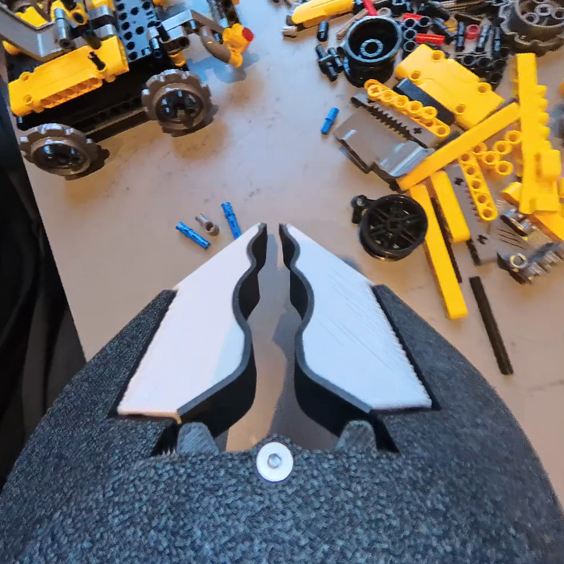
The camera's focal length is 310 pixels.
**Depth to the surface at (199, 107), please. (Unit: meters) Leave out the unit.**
0.19

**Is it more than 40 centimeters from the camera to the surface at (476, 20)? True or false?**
false

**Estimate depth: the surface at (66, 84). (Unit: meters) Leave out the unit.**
0.17

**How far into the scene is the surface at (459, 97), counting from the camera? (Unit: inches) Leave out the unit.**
7

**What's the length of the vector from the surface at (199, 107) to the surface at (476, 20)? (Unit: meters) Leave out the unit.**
0.17

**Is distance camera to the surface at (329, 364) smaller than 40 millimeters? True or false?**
false

